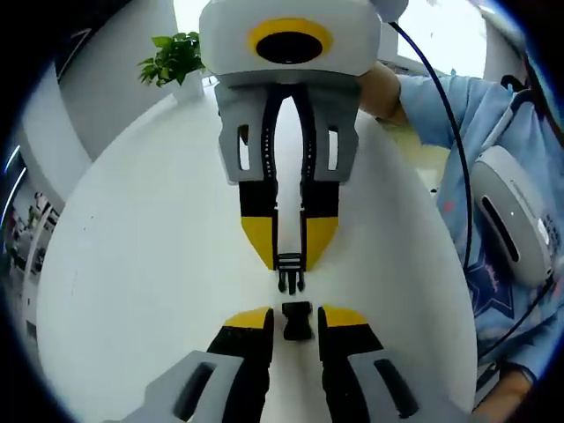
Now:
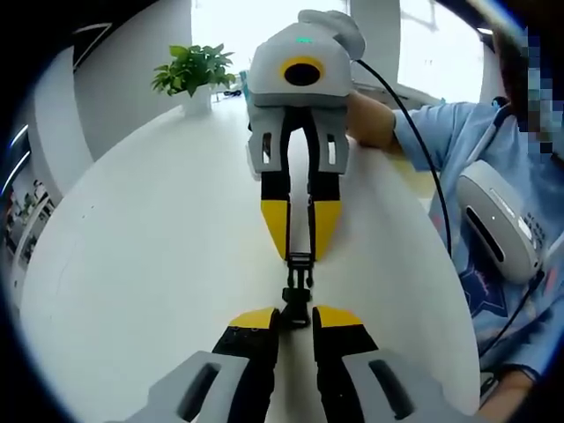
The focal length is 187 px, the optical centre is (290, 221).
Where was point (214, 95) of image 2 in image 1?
[206, 79]
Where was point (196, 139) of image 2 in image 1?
[187, 130]
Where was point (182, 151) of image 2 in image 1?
[174, 144]
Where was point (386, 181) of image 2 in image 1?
[391, 166]
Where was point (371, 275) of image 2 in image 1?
[373, 280]
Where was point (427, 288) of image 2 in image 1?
[431, 292]
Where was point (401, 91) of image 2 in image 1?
[400, 62]
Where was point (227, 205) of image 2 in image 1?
[221, 205]
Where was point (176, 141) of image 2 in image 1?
[168, 134]
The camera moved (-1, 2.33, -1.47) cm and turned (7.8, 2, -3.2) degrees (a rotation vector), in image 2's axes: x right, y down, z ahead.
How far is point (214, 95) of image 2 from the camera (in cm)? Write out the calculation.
Same point in image 1: (206, 79)
Lens distortion: too large to triangulate
Depth ≈ 95.6 cm
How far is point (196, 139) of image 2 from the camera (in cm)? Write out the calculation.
Same point in image 1: (187, 130)
Lens distortion: too large to triangulate
Depth ≈ 38.6 cm
